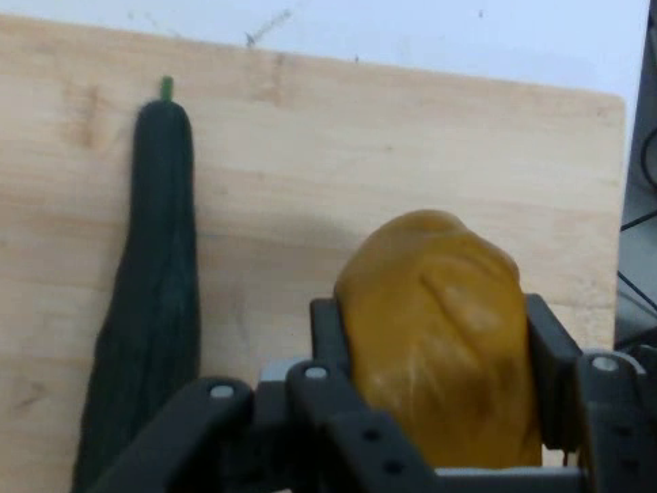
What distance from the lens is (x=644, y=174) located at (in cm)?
95.1

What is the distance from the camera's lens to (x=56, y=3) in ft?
1.022

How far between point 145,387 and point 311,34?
0.508ft

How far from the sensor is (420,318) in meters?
0.178

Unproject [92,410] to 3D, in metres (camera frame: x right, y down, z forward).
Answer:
(-0.070, 0.049, 0.242)

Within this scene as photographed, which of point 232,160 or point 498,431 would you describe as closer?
point 498,431

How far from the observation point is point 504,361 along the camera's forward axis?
0.175 meters

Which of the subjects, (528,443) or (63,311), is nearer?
(528,443)

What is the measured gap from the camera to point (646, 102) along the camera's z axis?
0.972 m

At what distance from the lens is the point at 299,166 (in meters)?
0.291

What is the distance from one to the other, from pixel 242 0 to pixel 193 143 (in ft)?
0.225

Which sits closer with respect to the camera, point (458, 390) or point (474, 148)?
point (458, 390)

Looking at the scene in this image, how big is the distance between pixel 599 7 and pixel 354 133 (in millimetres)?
117

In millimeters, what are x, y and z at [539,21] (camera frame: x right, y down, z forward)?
(83, -89, 329)

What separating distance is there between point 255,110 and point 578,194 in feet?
0.391

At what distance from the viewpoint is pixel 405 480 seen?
107mm

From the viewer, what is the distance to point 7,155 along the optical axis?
282mm

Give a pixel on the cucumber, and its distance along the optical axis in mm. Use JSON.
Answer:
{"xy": [149, 302], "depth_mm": 251}
